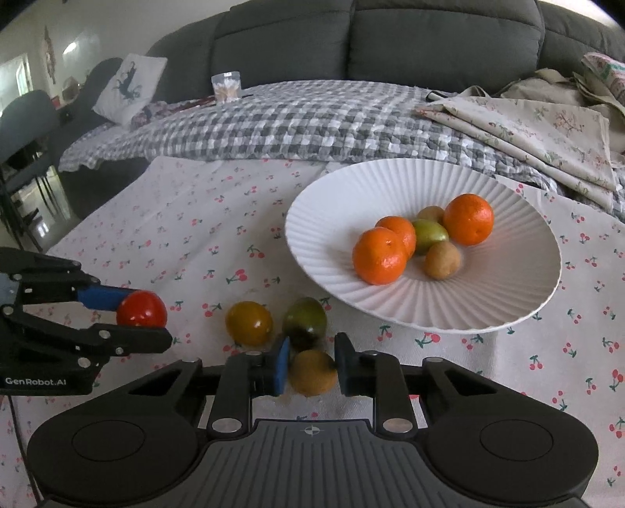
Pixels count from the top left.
**Question:** Need depth of the small brown kiwi at (313, 371) from the camera. In cm, please. Round it.
**Answer:** 12 cm

**Question:** Checking: how far is the spot at pixel (311, 102) from my camera right now? In cm, please. Round it.
**Answer:** 43 cm

**Question:** Give the depth of the spot at pixel (343, 54) relative to the camera. In cm, please. Round it.
**Answer:** 73 cm

**Question:** Camera distance of the spot at pixel (77, 357)? In cm, please. Round it.
**Answer:** 10 cm

